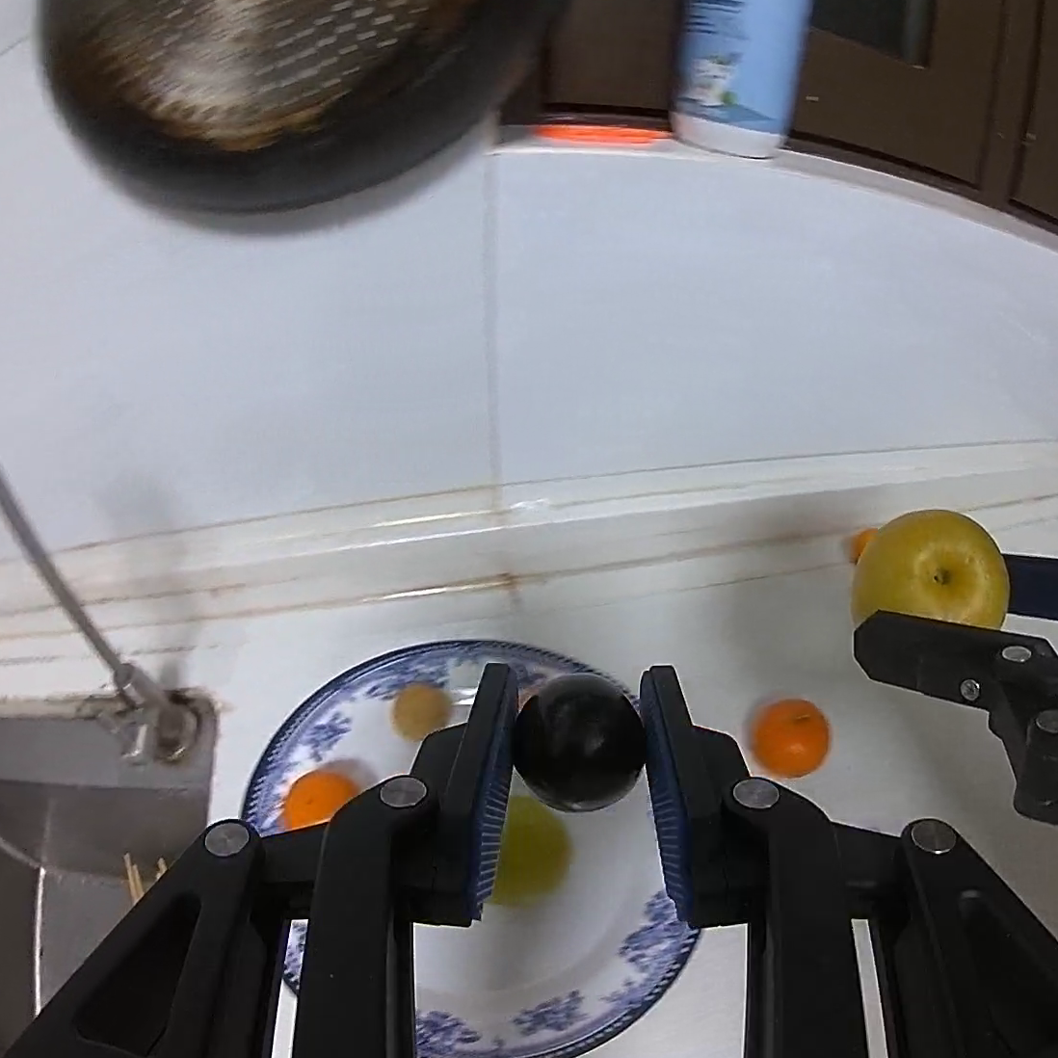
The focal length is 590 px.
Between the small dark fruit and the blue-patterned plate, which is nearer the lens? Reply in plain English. For the blue-patterned plate versus the small dark fruit, closer to the camera is the small dark fruit.
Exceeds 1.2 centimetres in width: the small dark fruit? Yep.
